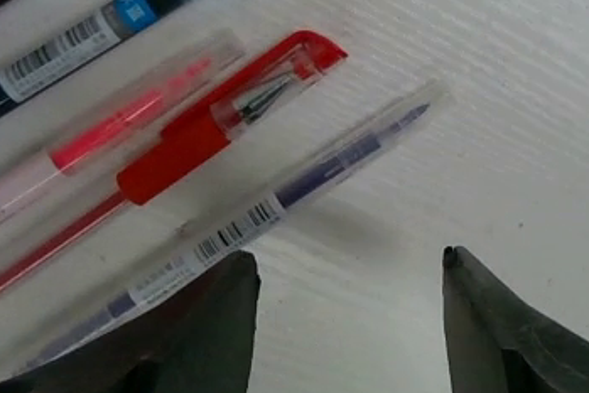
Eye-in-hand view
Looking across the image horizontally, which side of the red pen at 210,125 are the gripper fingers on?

right

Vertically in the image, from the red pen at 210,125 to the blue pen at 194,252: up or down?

down

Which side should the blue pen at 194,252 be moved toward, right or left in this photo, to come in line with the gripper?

right

